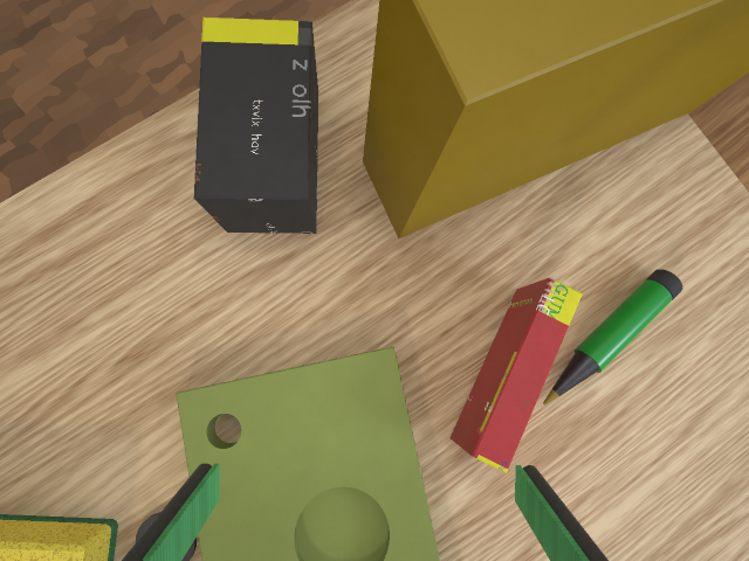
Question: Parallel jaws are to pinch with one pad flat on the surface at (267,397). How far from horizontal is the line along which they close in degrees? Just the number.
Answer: 90

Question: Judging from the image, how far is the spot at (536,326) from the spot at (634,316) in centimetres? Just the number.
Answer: 6.7

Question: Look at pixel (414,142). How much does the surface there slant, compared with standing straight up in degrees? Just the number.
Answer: 0

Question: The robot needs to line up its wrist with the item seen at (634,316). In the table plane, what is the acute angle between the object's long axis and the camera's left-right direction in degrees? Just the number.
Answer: 42

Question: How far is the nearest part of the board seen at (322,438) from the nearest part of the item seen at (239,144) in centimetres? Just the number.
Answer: 6.4

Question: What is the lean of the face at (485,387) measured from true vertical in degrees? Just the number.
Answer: 0

